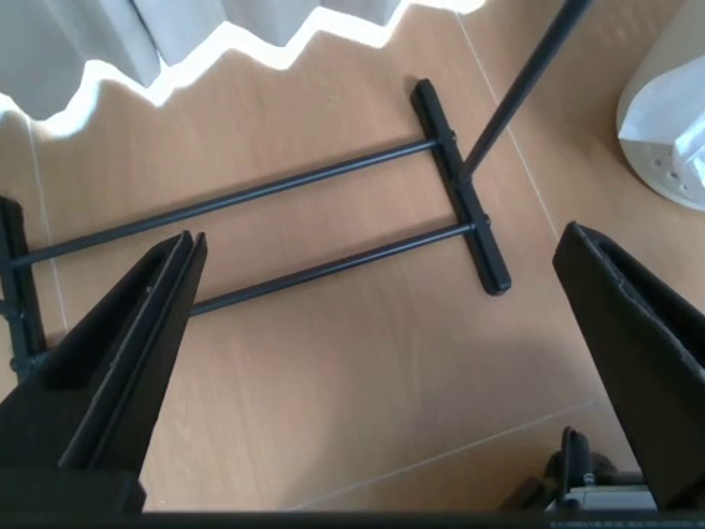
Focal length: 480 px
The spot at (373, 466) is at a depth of 74.3 centimeters.
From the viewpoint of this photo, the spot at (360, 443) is 75.1 centimeters away.
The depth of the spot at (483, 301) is 81.5 centimeters.
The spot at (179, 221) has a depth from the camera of 80.8 centimeters.
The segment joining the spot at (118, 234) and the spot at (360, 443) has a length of 52.0 centimeters.
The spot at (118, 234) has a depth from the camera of 78.4 centimeters.
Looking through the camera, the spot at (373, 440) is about 75.2 centimeters away.
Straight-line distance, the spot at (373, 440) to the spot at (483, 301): 29.1 centimeters.
